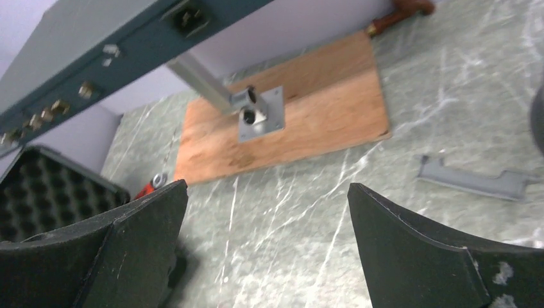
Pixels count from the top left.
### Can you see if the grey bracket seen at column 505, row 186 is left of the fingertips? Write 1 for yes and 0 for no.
0

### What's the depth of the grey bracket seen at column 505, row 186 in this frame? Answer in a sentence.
From where the picture was taken, the grey bracket seen at column 505, row 186 is about 12.0 inches away.

